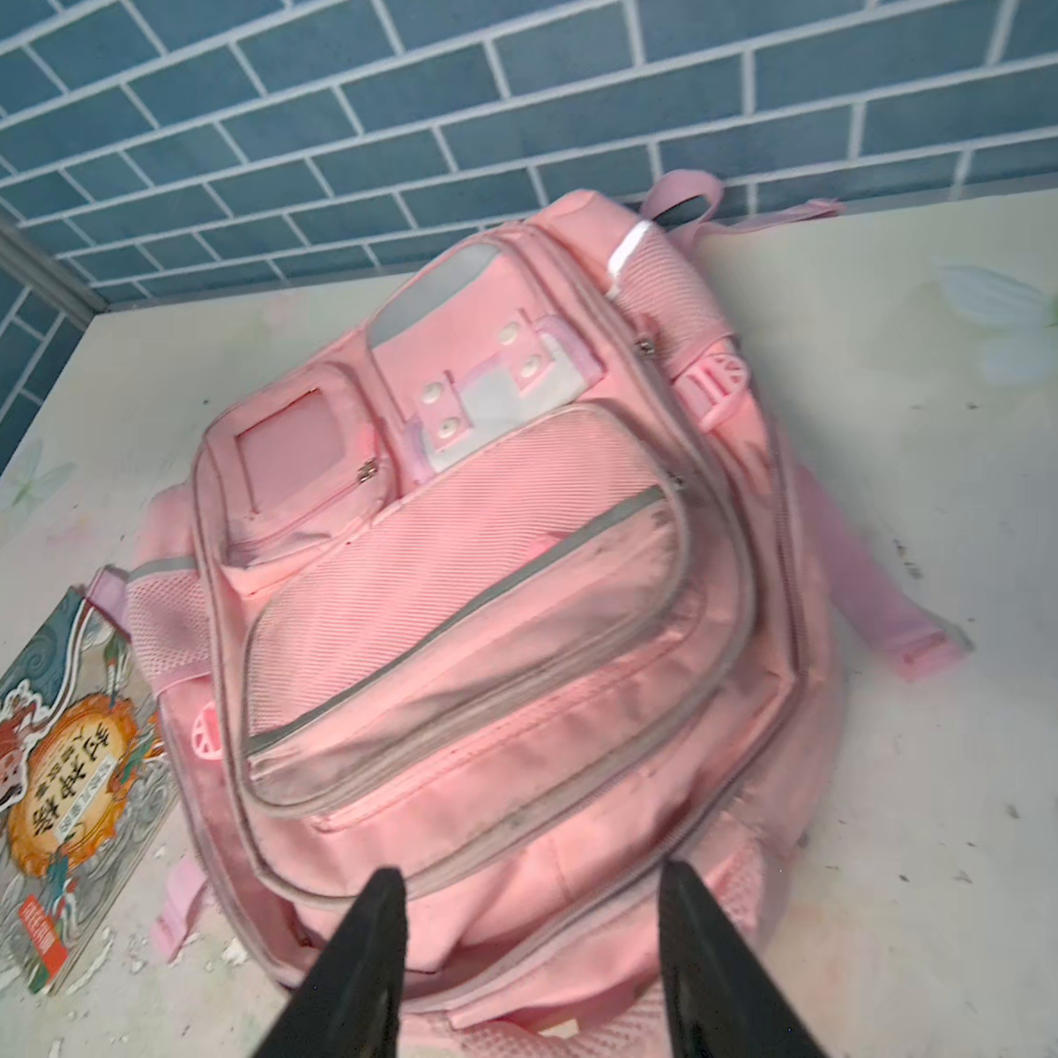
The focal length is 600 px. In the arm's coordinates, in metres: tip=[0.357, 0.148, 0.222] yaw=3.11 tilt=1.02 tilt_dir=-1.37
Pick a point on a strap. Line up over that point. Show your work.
Strap: at (897, 629)
Where the gripper would land: (682, 902)
Error right in the image ≈ 0.115 m
Error up in the image ≈ 0.104 m
Image right, in the arm's axes = (cos(yaw), sin(yaw)) = (cos(3.11), sin(3.11)) = (-1.000, 0.032)
Image up, in the arm's axes = (-sin(yaw), cos(yaw)) = (-0.032, -1.000)
Move = error right × image right + error up × image up = 0.115 × (-1.000, 0.032) + 0.104 × (-0.032, -1.000) = (-0.118, -0.100) m
Target = tip + move = (0.357, 0.148) + (-0.118, -0.100) = (0.239, 0.048) m
Distance to move = √((-0.118)² + (-0.100)²) = 0.155 m
Lined up before moving (within 0.02 m)? 0.155 ≥ 0.02, so no
